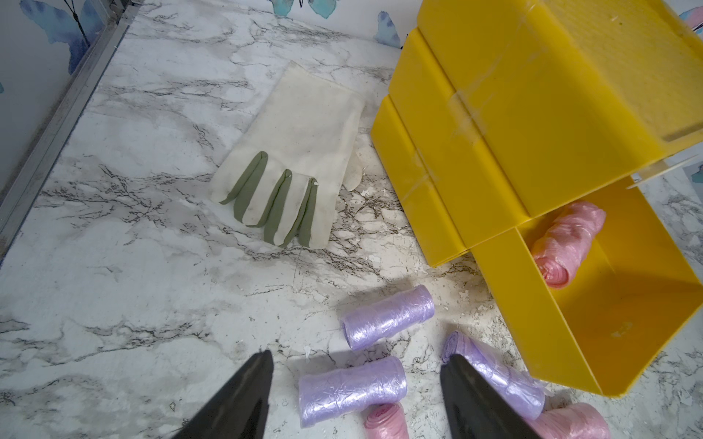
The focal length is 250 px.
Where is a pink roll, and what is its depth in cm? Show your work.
Location: (384, 424)
Endpoints: (365, 421), (405, 421)
Size in the image = 405 - 365 = 40 px
Real size ≈ 3.7 cm
Distance from the camera = focal length × real size / size in the image = 250 × 3.7 / 40 = 23.1 cm
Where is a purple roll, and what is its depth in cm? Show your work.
Location: (338, 392)
Endpoints: (299, 403), (405, 376)
Size in the image = √((405 - 299)² + (403 - 376)²) = 109 px
Real size ≈ 9.9 cm
Distance from the camera = focal length × real size / size in the image = 250 × 9.9 / 109 = 22.7 cm
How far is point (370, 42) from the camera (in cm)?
45.2
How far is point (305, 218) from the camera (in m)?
0.29
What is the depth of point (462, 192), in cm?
22.9
